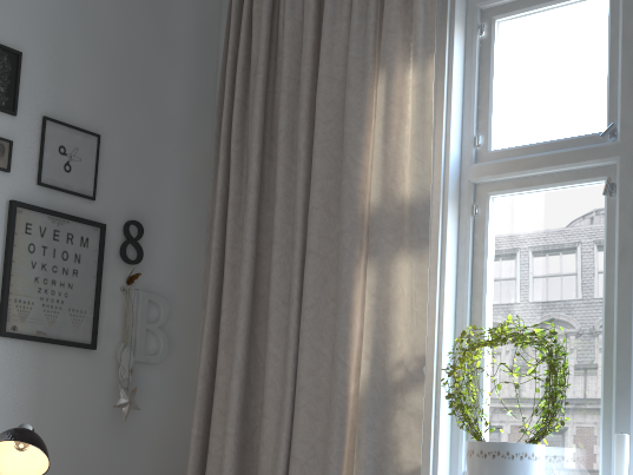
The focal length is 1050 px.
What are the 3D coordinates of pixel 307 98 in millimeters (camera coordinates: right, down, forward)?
(-30, -427, 3288)

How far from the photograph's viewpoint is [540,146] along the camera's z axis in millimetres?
3132

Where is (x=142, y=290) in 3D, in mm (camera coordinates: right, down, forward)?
(-594, 180, 3538)

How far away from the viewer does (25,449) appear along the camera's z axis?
245 cm

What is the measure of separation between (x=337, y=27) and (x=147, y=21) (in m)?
0.77

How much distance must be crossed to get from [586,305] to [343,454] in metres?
0.80

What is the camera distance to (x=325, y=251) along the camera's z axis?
10.2 feet

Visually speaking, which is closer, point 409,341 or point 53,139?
point 409,341

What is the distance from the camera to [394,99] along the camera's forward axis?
3082mm

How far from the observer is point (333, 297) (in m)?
3.09

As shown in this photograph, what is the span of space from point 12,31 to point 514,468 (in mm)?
1976

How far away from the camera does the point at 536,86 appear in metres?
3.21

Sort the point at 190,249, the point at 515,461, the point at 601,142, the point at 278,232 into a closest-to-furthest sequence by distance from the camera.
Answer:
the point at 515,461 < the point at 601,142 < the point at 278,232 < the point at 190,249

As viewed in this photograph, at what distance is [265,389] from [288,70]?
3.34 ft

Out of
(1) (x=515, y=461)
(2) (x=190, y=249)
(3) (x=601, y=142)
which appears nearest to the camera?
(1) (x=515, y=461)

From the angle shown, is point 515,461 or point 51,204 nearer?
point 515,461

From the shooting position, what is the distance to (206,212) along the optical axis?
3822 mm

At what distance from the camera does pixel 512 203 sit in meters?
3.18

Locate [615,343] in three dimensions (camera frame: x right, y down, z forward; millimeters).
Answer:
(807, 287, 2832)

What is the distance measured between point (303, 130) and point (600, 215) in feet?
3.03

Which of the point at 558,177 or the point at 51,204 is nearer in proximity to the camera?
the point at 558,177

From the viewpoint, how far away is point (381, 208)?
3009 millimetres

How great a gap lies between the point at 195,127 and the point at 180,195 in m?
0.26
